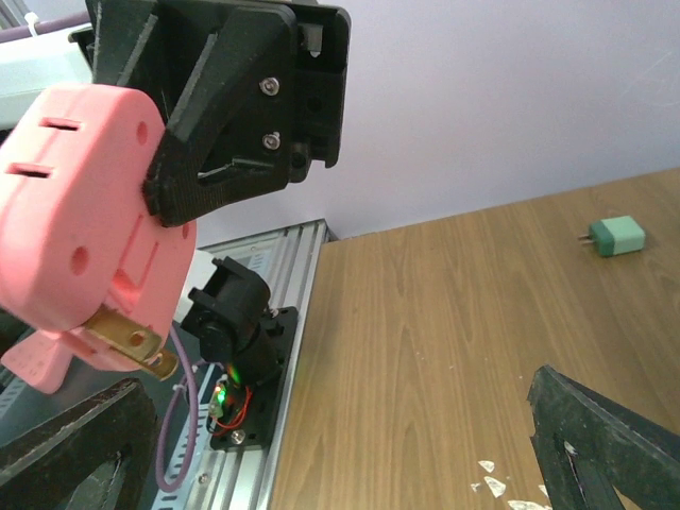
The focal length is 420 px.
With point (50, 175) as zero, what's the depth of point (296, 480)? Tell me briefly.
The distance from the camera to point (296, 480) exceeds that to point (50, 175) by 31.3 cm.
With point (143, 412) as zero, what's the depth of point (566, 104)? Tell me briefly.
The distance from the camera to point (566, 104) exceeds that to point (143, 412) by 47.8 cm.
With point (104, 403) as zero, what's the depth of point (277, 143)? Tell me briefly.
The distance from the camera to point (277, 143) exceeds that to point (104, 403) by 8.1 cm.
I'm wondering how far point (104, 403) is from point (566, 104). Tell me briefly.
Point (566, 104) and point (104, 403) sit about 65.0 cm from each other.
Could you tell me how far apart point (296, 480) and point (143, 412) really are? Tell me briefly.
In the real scene, point (296, 480) and point (143, 412) are separated by 34.9 cm, point to point.
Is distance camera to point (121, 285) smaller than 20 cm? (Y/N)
Y
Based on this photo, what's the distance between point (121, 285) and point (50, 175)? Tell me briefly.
A string stretched from point (121, 285) to point (50, 175) would measure 3.1 cm.
